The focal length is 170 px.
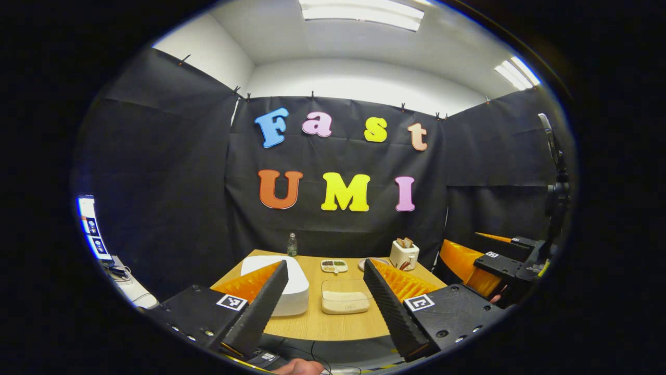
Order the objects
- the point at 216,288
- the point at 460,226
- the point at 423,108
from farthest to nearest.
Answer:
the point at 423,108 > the point at 460,226 > the point at 216,288

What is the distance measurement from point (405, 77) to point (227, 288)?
2.039m

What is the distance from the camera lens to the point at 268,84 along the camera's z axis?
3.865 feet

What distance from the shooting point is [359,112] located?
3.732 feet

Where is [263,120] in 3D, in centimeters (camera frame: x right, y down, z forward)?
(-53.1, -60.1, 110.4)

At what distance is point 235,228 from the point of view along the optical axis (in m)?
1.032

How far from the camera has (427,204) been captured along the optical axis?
109.4cm

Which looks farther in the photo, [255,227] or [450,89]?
[450,89]

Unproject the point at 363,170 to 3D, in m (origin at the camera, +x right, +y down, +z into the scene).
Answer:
(0.221, -0.151, 1.132)

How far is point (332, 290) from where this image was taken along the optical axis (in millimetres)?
593

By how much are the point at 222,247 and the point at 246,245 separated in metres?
0.188

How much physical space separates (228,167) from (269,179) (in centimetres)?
33.9

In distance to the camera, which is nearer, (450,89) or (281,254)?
(281,254)

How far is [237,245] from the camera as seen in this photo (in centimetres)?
102.6

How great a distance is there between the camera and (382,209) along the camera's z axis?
43.66 inches

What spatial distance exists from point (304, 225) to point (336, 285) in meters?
0.543

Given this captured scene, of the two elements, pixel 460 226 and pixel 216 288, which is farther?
pixel 460 226

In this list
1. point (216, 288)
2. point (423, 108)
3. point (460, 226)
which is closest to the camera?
point (216, 288)

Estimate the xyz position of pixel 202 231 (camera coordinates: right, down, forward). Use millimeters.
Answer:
(-798, 296, 761)

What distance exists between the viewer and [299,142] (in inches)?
44.27

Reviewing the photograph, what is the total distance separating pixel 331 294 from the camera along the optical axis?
0.560 m

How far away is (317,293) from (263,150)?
107.2 cm

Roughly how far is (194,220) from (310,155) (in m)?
0.910
